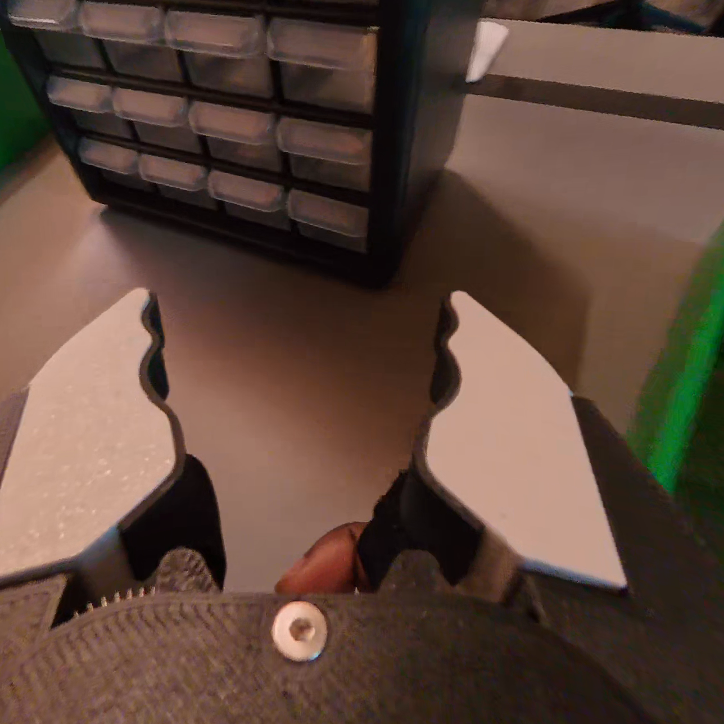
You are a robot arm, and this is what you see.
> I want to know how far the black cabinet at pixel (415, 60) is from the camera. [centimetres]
18.2 cm
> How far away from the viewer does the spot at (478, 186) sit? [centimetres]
36.6 cm
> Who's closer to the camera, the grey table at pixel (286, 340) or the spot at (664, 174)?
the grey table at pixel (286, 340)
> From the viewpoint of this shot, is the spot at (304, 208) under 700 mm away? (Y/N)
Y
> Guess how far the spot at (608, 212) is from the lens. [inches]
13.8 in
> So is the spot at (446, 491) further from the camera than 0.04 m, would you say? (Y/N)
Y
